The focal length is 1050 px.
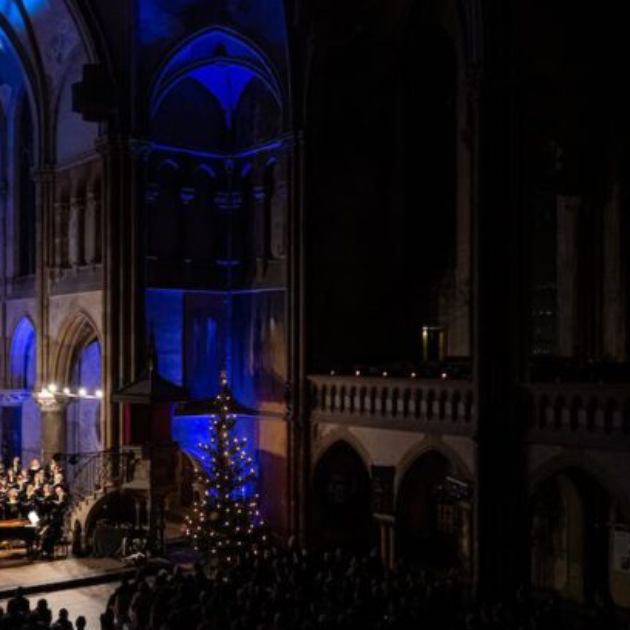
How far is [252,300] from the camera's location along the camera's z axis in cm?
2934

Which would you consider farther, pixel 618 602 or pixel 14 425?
pixel 14 425

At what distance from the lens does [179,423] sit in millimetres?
29228

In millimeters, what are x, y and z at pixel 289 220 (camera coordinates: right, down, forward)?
(-642, -2409, 27092)

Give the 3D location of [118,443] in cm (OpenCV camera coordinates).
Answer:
(-521, 342, 2793)

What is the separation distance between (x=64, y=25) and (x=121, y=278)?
304 inches

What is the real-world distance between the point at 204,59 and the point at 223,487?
1229 cm

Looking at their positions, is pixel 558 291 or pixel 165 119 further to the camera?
pixel 165 119

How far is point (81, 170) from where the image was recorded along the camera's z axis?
101 ft

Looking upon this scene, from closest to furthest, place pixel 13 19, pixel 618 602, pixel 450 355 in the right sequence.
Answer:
pixel 618 602 < pixel 450 355 < pixel 13 19

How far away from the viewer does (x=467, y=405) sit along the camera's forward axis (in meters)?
21.3

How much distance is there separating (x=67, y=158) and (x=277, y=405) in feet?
33.3

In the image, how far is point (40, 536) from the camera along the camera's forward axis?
82.9 feet

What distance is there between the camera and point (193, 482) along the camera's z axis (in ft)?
87.4

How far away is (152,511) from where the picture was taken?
2520 centimetres

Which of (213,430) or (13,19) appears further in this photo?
(13,19)

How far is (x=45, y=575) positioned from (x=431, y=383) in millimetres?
9696

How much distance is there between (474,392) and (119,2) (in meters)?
14.9

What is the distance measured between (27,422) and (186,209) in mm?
9922

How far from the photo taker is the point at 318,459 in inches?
1020

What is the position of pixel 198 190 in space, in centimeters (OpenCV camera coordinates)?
(-330, -351, 3034)

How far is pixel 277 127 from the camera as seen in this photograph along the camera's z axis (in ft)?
95.6

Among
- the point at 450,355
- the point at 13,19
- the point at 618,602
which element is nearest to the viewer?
the point at 618,602
